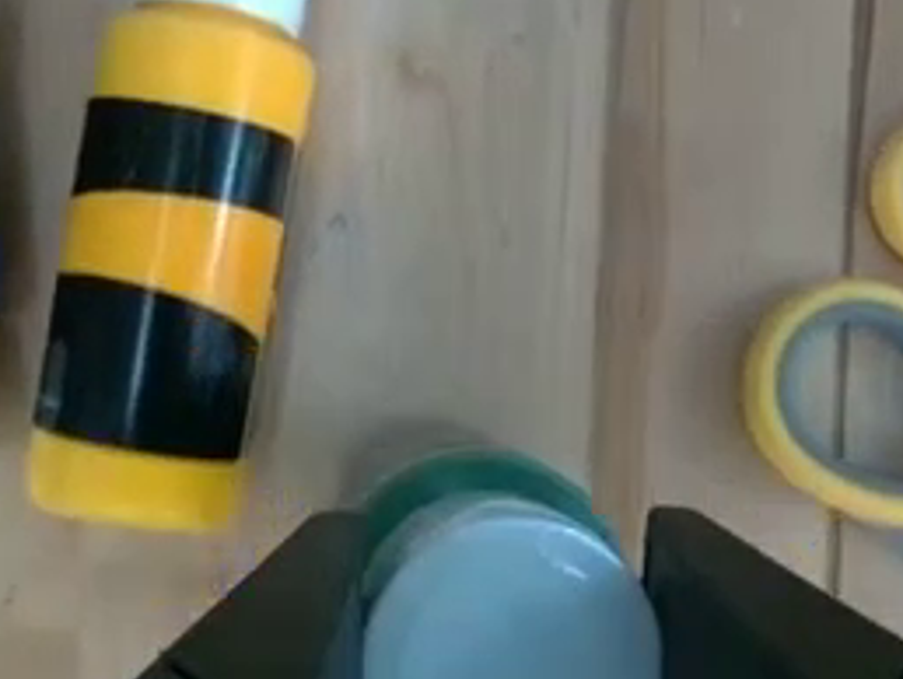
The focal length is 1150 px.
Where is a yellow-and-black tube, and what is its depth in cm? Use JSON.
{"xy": [194, 127], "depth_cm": 16.5}
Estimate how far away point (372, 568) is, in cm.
10.3
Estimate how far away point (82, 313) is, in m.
0.167
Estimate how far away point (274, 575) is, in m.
0.090
